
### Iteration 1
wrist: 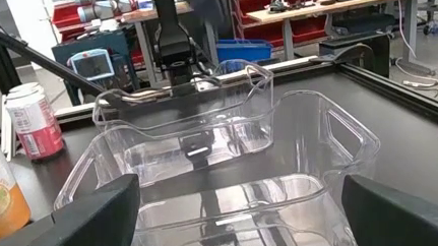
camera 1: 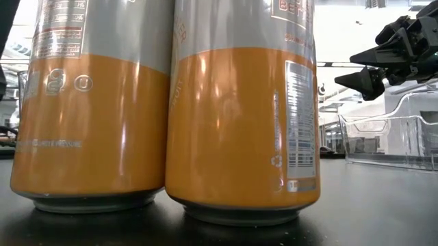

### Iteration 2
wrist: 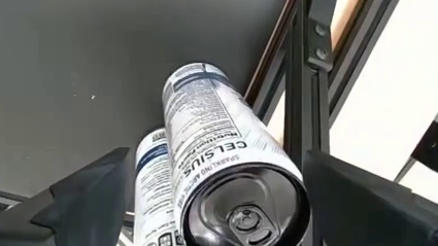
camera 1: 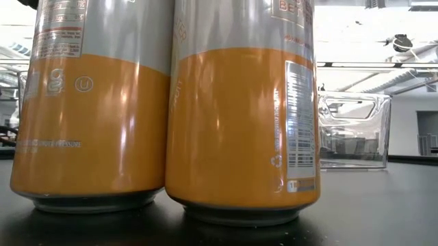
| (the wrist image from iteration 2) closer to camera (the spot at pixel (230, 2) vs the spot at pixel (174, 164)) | The spot at pixel (174, 164) |
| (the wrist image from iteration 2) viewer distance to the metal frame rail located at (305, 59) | 22 cm |
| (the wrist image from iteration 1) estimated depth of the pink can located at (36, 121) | 58 cm |
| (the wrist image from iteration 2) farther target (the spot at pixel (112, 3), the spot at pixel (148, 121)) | The spot at pixel (148, 121) |
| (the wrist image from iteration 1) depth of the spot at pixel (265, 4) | 343 cm |
